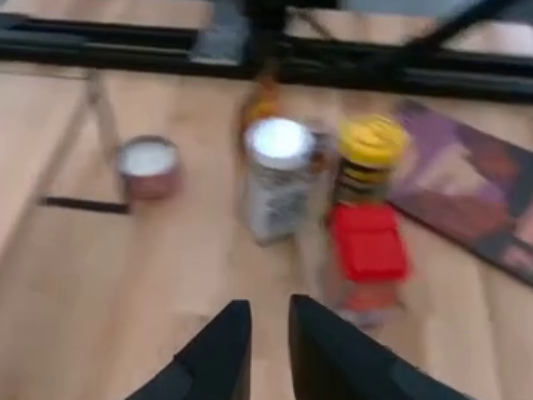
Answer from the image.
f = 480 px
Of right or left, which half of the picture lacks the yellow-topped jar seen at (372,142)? left
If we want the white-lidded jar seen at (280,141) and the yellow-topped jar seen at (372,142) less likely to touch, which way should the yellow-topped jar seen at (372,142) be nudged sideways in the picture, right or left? right
